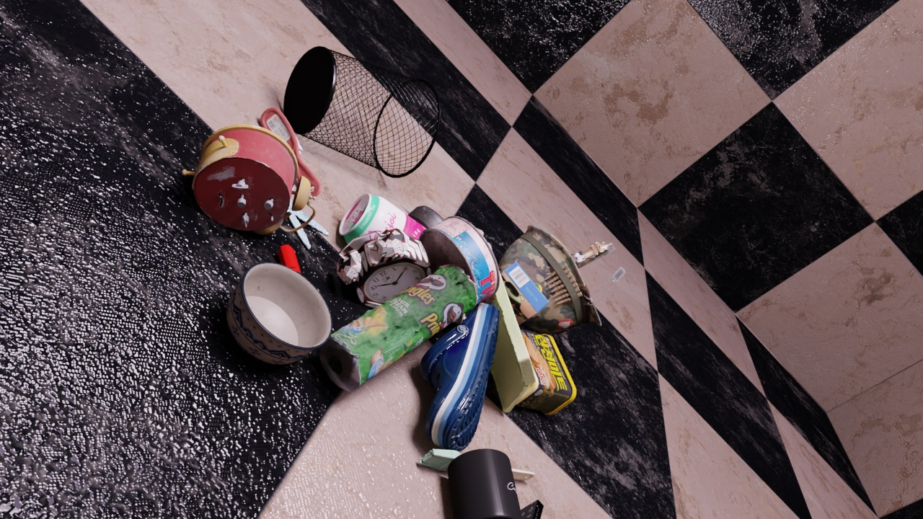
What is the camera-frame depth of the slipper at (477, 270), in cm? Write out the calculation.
Opposite edges: (464, 231), (492, 295)
True span across the view ≈ 11.9 cm
Span in the image = √((492 - 464)² + (295 - 231)²) = 70 px
Focal length ≈ 660 px
Distance = focal length · true span / span in the image = 660 · 11.9 / 70 = 112.2 cm
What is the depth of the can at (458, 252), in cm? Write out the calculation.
Opposite edges: (422, 233), (497, 286)
True span across the view ≈ 13.1 cm
Span in the image = √((497 - 422)² + (286 - 233)²) = 92 px
Distance = focal length · true span / span in the image = 660 · 13.1 / 92 = 94.0 cm
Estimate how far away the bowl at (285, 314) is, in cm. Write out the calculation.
Opposite edges: (226, 313), (330, 313)
True span across the view ≈ 11.5 cm
Span in the image = 330 - 226 = 104 px
Distance = focal length · true span / span in the image = 660 · 11.5 / 104 = 73.0 cm
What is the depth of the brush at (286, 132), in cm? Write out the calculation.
Opposite edges: (264, 111), (321, 189)
True span across the view ≈ 15.0 cm
Span in the image = √((321 - 264)² + (189 - 111)²) = 97 px
Distance = focal length · true span / span in the image = 660 · 15.0 / 97 = 102.1 cm
